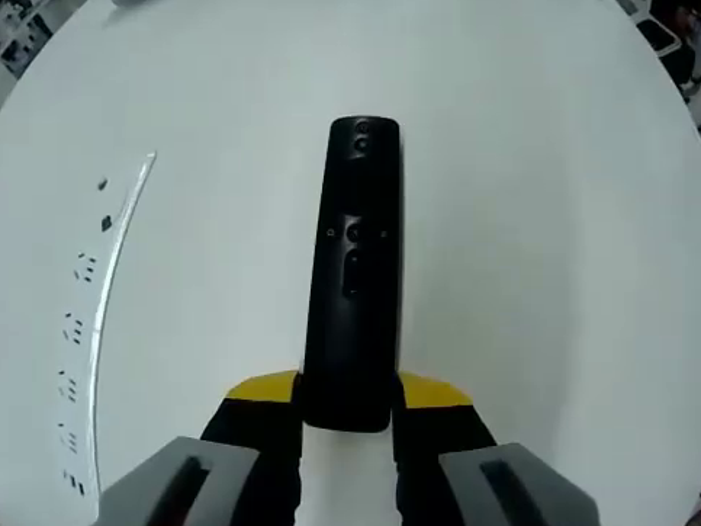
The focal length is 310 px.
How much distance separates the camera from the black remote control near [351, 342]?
Maybe 0.114 meters.
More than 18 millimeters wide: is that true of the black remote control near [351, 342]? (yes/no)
yes
